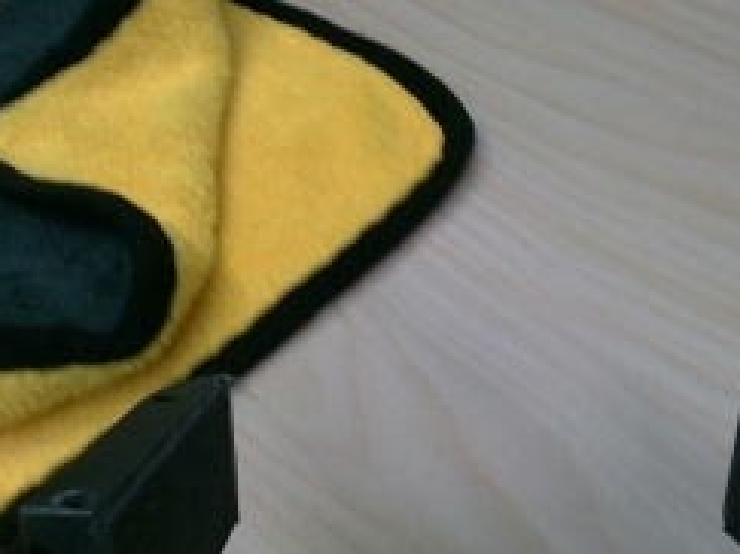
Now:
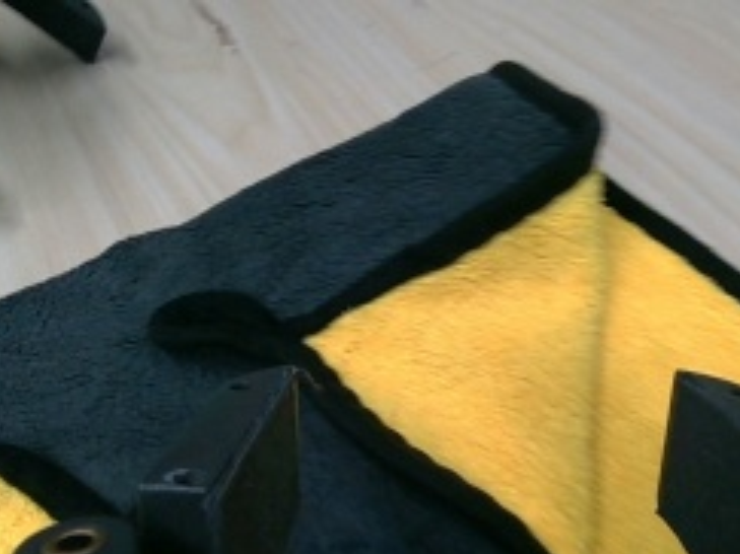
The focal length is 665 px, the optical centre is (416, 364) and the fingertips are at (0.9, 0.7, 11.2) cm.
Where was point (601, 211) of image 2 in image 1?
[224, 3]
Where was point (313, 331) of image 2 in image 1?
out of view
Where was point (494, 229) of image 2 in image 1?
[118, 15]
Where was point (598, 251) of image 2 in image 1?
[215, 26]
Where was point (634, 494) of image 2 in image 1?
[260, 197]
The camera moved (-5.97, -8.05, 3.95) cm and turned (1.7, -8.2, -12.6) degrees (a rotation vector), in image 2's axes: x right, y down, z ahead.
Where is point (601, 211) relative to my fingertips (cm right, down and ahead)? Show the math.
In image 1: (224, 3)
Lens distortion: small
With the camera's turn undone = (224, 3) rotated by (-1.7, 8.2, 12.6) degrees = (402, 14)
Shift in x = 402 - 601 = -199 px
Pixels from centre = 402 - 416 = -14 px
Depth = (focal length * move right - pixels from centre * move ahead) / shift = (665 * (-5.97) - (-14) * 3.95) / (-199) = (-3970.05 - (-55.3)) / (-199) = -3914.75 / (-199) = 19.7 cm
Right of the camera = (x - centre x) * depth / focal length = (601 - 416) * 19.7 / 665 = 5.5 cm
Down from the camera = (y - centre y) * depth / focal length = (211 - 364) * 19.7 / 665 = -4.5 cm
Offset = (right, down, depth) - fingertips = (5.5, -4.5, 19.7) - (0.9, 0.7, 11.2) = (4.6, -5.2, 8.5) cm
Between the fingers? no
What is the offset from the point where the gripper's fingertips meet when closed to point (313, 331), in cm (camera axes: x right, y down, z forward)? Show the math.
In image 1: out of view, so can't triangulate
Estimated depth ≈ 18.8 cm
Right of the camera = (x - centre x) * depth / focal length = (313 - 416) * 18.8 / 665 = -2.9 cm
Down from the camera = (y - centre y) * depth / focal length = (331 - 364) * 18.8 / 665 = -0.9 cm
Offset = (right, down, depth) - fingertips = (-2.9, -0.9, 18.8) - (0.9, 0.7, 11.2) = (-3.8, -1.6, 7.6) cm
Between the fingers? no
